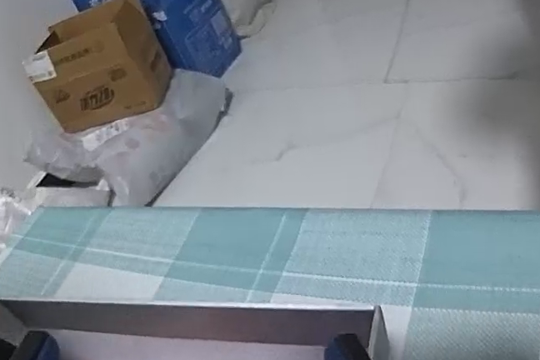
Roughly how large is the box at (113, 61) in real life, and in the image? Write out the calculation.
True span ≈ 29.0 cm
Edges: (41, 96), (157, 41)
Span in pixels = sqrt((157 - 41)^2 + (96 - 41)^2) = 128 px
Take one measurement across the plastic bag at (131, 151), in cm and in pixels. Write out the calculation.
True span ≈ 39.4 cm
Edges: (71, 180), (225, 106)
Span in pixels = sqrt((225 - 71)^2 + (180 - 106)^2) = 171 px
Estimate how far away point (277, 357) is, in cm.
18.7
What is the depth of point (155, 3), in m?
1.171
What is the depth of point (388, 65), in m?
1.103
